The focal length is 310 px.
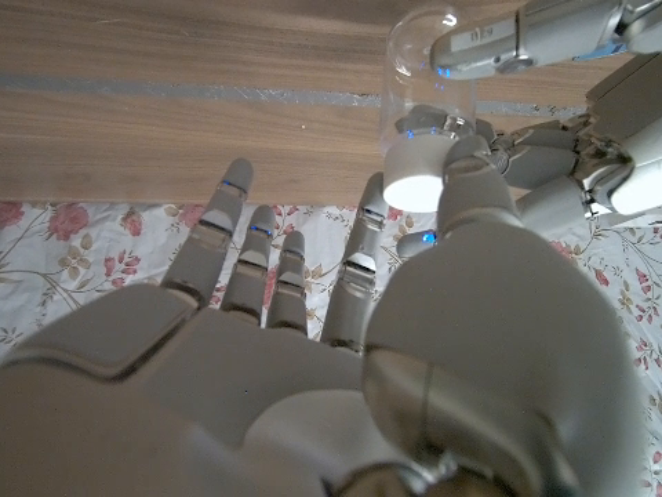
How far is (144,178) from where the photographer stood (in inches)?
17.86

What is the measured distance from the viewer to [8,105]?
1.008ft

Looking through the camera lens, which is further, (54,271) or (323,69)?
(54,271)

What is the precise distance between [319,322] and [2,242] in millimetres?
523

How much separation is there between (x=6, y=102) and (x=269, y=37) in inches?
10.99

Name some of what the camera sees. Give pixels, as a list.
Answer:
- medicine bottle (425, 55)
- white cap (415, 173)

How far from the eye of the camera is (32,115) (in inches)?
12.68

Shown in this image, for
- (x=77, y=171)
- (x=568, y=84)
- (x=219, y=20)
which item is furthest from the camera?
(x=77, y=171)

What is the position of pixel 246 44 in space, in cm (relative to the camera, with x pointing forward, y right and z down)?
(27.5, -7.6, -16.6)

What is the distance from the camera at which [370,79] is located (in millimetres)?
323

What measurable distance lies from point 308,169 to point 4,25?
324 millimetres

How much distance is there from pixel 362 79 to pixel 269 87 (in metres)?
0.10

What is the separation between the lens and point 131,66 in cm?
28.3

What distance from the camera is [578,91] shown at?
1.220 feet

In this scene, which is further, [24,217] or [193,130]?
[24,217]

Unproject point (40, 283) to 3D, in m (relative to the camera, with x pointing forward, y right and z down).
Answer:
(0.466, -0.459, 0.052)

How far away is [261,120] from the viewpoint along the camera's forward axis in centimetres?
36.5

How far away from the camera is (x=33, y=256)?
474mm
